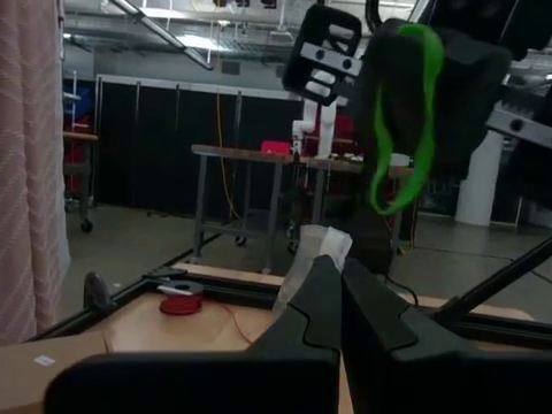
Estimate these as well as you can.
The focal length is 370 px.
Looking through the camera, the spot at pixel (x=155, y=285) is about 0.657 metres away.
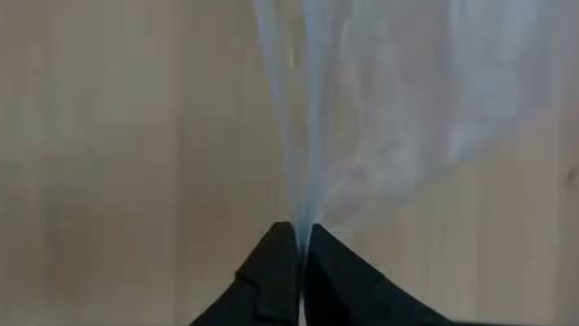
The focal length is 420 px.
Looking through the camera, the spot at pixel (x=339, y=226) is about 0.167 metres away.
